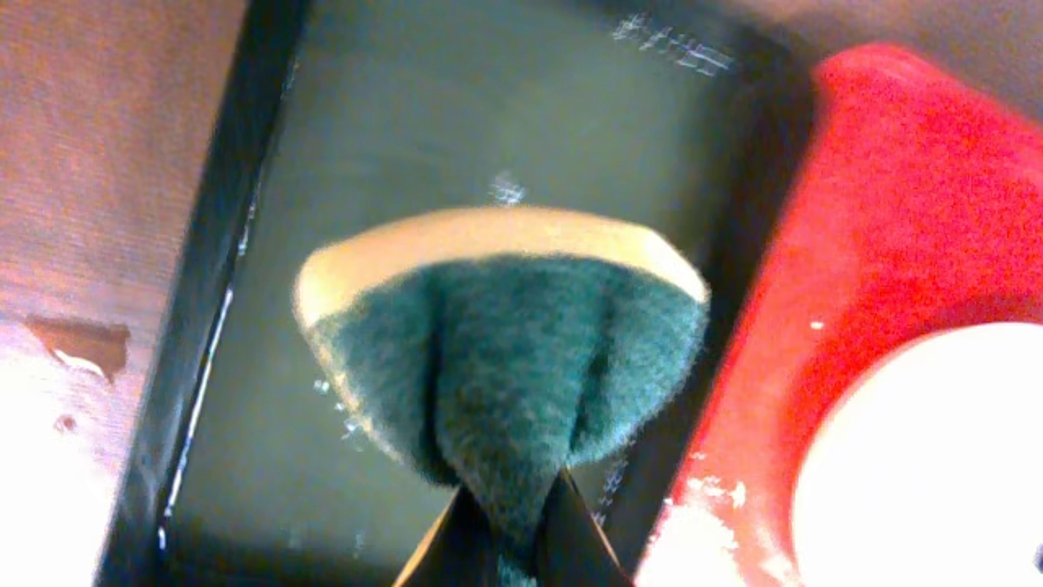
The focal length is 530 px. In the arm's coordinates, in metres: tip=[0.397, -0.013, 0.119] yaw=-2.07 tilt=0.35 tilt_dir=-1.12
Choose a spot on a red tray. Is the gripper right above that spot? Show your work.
Red tray: pixel (903, 260)
Spot straight below the gripper: (457, 327)
Error right in the image ≈ 0.217 m
Error up in the image ≈ 0.025 m
Image right, in the arm's axes = (cos(yaw), sin(yaw)) = (cos(-2.07), sin(-2.07)) = (-0.479, -0.878)
Image up, in the arm's axes = (-sin(yaw), cos(yaw)) = (0.878, -0.479)
Move = error right × image right + error up × image up = 0.217 × (-0.479, -0.878) + 0.025 × (0.878, -0.479) = (-0.082, -0.203) m
Goal = tip + move = (0.397, -0.013) + (-0.082, -0.203) = (0.315, -0.216) m
Distance to move = √((-0.082)² + (-0.203)²) = 0.219 m
Lined up (within 0.02 m)? 0.219 ≥ 0.02, so no
